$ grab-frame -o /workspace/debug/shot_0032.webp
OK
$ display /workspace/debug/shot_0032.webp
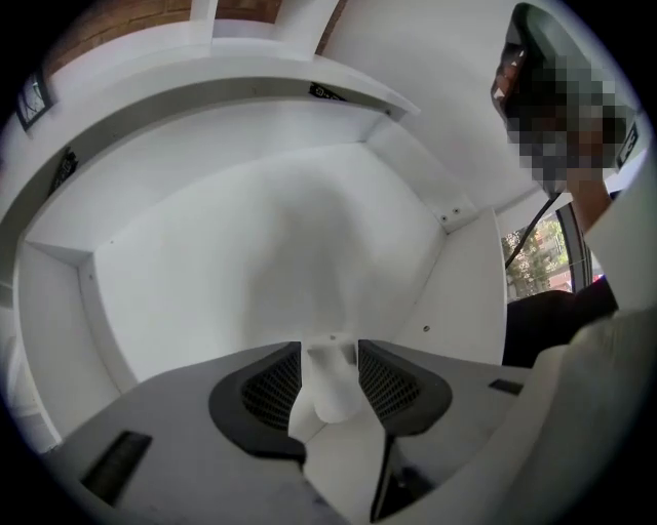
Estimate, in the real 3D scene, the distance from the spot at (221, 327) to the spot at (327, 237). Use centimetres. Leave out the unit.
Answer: 13.9
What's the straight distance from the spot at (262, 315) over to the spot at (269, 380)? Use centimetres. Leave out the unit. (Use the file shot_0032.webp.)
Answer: 8.0
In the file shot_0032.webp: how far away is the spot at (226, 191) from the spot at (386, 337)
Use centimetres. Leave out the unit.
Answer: 24.8
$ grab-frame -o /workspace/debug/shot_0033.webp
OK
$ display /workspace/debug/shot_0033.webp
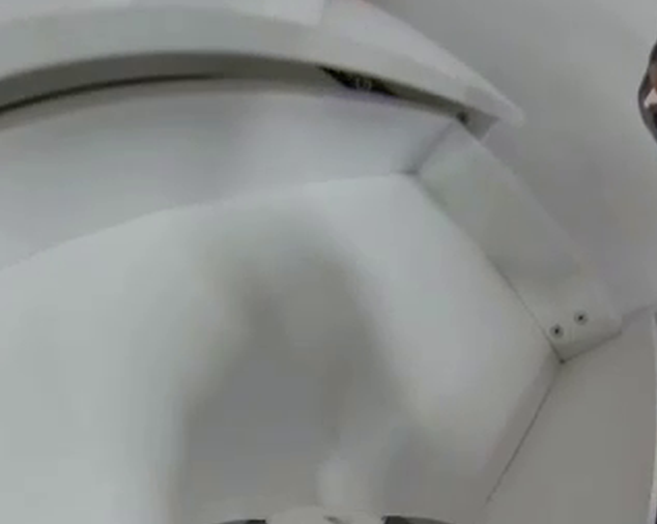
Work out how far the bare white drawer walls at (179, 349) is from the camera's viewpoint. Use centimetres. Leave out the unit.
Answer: 13.9
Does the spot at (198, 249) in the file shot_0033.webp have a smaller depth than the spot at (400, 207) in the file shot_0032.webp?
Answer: yep
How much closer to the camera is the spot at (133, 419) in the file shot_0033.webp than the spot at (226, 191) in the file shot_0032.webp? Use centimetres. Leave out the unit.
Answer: 2.6
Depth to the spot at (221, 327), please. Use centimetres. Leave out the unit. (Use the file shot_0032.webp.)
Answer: 11.4
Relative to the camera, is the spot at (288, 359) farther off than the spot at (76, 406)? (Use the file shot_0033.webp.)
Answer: yep
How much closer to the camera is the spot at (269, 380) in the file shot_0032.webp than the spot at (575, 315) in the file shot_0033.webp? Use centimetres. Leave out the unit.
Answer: 20.1
